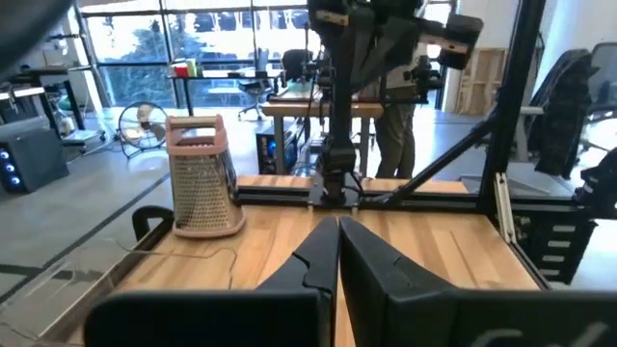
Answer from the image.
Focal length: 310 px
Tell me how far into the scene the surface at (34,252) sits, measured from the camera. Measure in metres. 2.022 metres.
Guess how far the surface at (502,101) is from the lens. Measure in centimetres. Depth: 63.3 centimetres.
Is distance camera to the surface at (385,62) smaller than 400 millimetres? Yes.
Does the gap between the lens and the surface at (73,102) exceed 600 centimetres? No.
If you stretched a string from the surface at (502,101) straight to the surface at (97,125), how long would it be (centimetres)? My estimate is 460.1 centimetres.
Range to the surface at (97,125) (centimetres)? Around 397.5 centimetres.
